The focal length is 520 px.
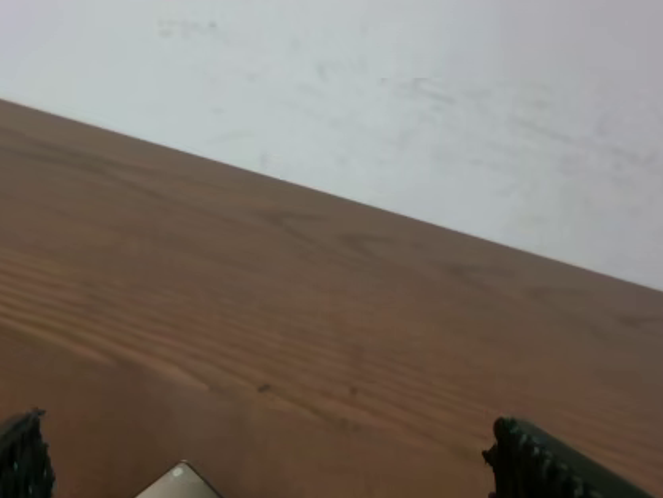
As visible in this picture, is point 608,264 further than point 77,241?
Yes

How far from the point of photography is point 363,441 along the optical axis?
317 mm

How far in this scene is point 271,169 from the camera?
0.610 m

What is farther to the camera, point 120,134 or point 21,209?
point 120,134

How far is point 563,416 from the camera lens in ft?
1.329

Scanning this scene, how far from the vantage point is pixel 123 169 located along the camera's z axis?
51.6cm

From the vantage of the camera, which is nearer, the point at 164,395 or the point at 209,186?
the point at 164,395

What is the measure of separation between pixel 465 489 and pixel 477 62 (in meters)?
0.421

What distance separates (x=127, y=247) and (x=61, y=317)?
0.100 m

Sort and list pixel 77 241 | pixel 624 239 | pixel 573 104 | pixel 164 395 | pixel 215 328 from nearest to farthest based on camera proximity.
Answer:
pixel 164 395
pixel 215 328
pixel 77 241
pixel 573 104
pixel 624 239

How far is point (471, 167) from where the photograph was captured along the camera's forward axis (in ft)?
2.012

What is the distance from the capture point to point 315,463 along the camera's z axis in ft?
0.957

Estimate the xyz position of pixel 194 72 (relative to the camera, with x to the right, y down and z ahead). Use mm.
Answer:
(-151, -193, 559)

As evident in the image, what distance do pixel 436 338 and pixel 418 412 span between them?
0.315 feet

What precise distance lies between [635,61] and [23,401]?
0.626 m

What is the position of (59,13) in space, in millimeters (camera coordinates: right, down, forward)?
(-292, -253, 533)

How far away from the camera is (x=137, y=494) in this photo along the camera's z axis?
240 mm

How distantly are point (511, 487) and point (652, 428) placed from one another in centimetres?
41.4

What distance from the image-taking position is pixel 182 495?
23.6 centimetres

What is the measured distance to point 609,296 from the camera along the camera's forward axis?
62.8 centimetres

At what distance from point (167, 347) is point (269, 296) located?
0.104 meters

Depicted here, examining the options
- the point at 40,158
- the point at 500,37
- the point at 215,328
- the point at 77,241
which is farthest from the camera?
the point at 500,37

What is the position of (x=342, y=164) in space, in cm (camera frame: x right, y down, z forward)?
(1.1, -9.7, 60.7)
